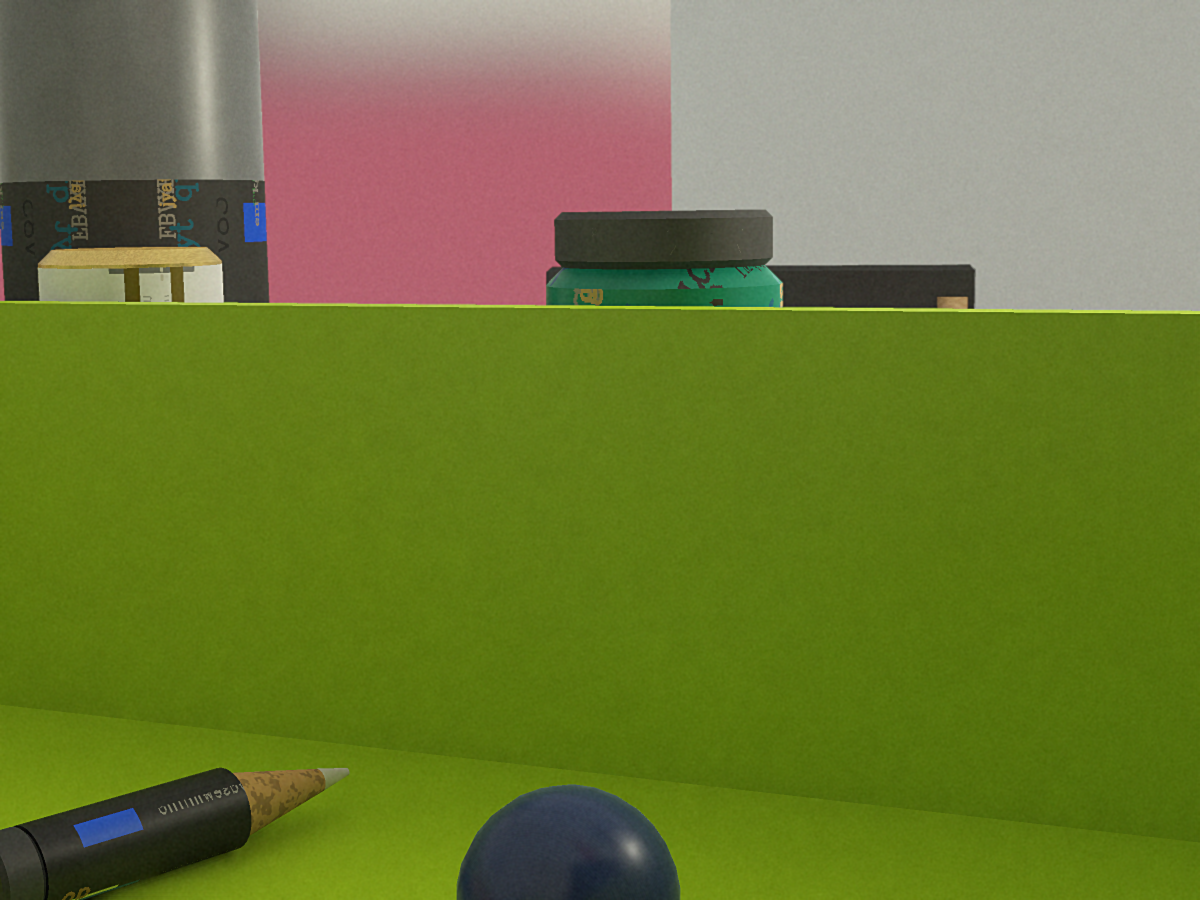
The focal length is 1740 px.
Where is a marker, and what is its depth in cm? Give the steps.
Pixel: (148, 831)
Endpoints: (159, 784), (183, 866)
Apparent size = sqrt((183 - 159)^2 + (866 - 784)^2) = 85 px
Real size: about 1.8 cm
Depth = focal length * real size / apparent size = 1740 * 1.8 / 85 = 36.8 cm
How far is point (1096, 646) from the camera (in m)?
0.388
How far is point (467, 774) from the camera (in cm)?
43.9
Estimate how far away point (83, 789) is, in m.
0.432
